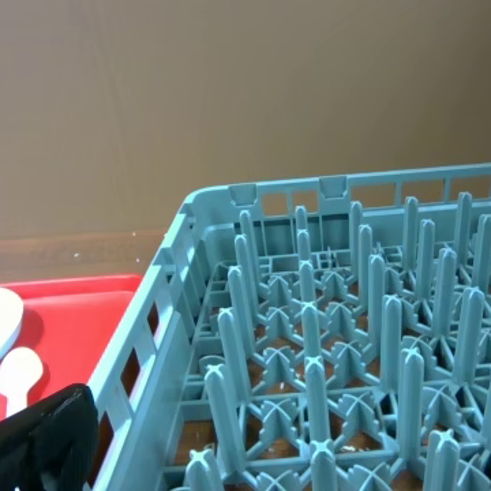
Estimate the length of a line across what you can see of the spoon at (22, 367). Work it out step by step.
Real span ≈ 4.7 cm
Edge pixels: (5, 400), (32, 349)
Span in the image = sqrt((32 - 5)^2 + (400 - 349)^2) = 58 px
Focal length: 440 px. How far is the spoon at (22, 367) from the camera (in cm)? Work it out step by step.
Depth = focal length * real span / span in the image = 440 * 4.7 / 58 = 35.7 cm
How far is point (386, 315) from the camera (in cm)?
30.1
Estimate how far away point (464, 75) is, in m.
0.556
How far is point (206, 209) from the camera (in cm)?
46.3
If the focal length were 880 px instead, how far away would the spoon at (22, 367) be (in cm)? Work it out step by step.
Depth = focal length * real span / span in the image = 880 * 4.7 / 58 = 71.3 cm
